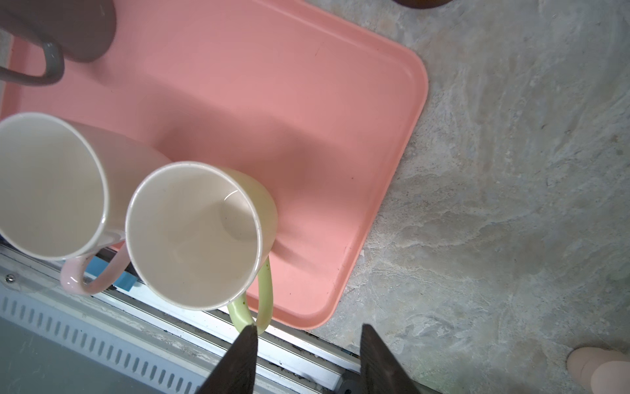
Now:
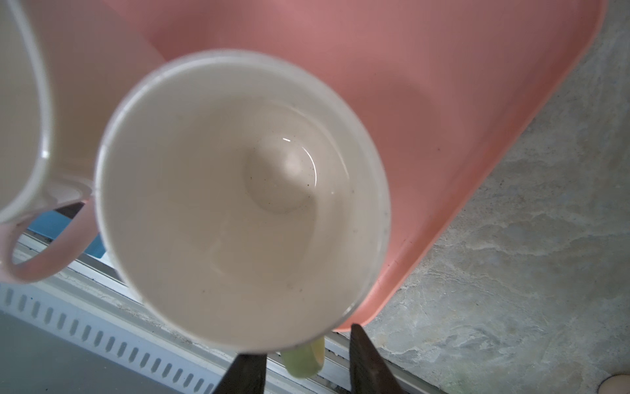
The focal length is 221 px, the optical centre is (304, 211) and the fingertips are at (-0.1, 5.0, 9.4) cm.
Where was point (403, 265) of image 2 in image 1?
[347, 267]
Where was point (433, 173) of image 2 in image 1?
[353, 194]
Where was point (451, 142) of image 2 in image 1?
[360, 172]
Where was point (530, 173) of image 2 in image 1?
[426, 183]
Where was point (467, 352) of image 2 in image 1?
[427, 340]
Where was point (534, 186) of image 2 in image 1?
[433, 192]
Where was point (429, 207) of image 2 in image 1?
[358, 220]
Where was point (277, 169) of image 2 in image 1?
[241, 210]
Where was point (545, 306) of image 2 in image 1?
[481, 288]
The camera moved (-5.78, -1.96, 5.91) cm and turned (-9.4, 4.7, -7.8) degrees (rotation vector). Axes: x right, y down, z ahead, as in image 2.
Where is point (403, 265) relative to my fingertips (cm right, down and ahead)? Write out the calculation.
Same point in image 1: (347, 267)
Lens distortion: small
Without the rotation = (347, 267) rotated by (9.4, -4.7, 7.8) degrees = (322, 233)
Parallax in x = 322 - 403 = -81 px
Pixels from centre = 322 - 304 = 18 px
Depth = (focal length · move right - pixels from centre · move ahead) / parallax = (221 · (-5.78) - 18 · 5.91) / (-81) = (-1277.38 - 106.38) / (-81) = -1383.76 / (-81) = 17.1 cm
Right of the camera ≈ 7.8 cm
Down from the camera ≈ 3.9 cm
Offset = (right, down, depth) - fingertips = (7.8, 3.9, 17.1) - (-0.1, 5.0, 9.4) = (7.9, -1.1, 7.7) cm
Would the fingertips close on that exact spot? no
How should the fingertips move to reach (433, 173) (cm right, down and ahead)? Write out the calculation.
Same point in image 1: (353, 194)
Lens distortion: small
Without the rotation = (353, 194) rotated by (9.4, -4.7, 7.8) degrees = (340, 163)
Parallax in x = 340 - 433 = -93 px
Pixels from centre = 340 - 304 = 36 px
Depth = (focal length · move right - pixels from centre · move ahead) / parallax = (221 · (-5.78) - 36 · 5.91) / (-93) = (-1277.38 - 212.76) / (-93) = -1490.14 / (-93) = 16.0 cm
Right of the camera ≈ 9.4 cm
Down from the camera ≈ -2.6 cm
Offset = (right, down, depth) - fingertips = (9.4, -2.6, 16.0) - (-0.1, 5.0, 9.4) = (9.5, -7.6, 6.6) cm
Would the fingertips close on that exact spot? no
